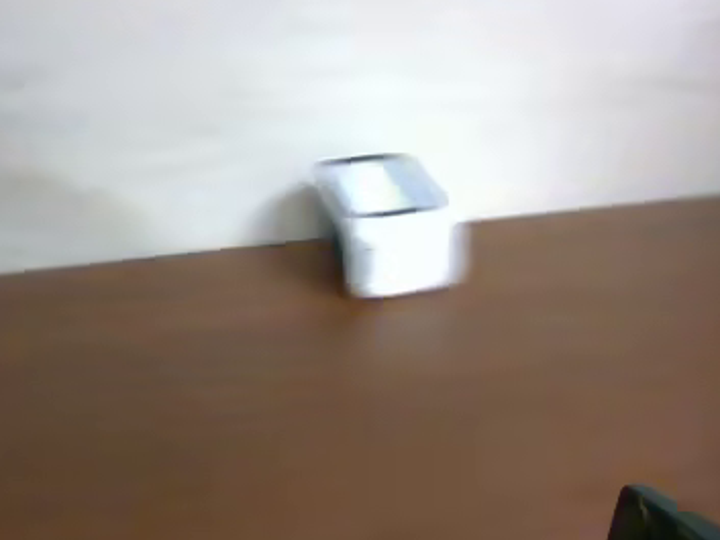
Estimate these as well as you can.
Q1. the depth at the spot at 390,174 (centimeters)? Number only.
A1. 60.0

Q2. How far does the camera sit from the spot at 539,518 (centimeters)? Number only.
A2. 35.0

Q3. Next: the spot at 586,127 or the spot at 449,416, which is closer to the camera?
A3. spot at 449,416

Q4. The spot at 229,461 is how far from the camera (centimeters)? Number only.
A4. 37.0

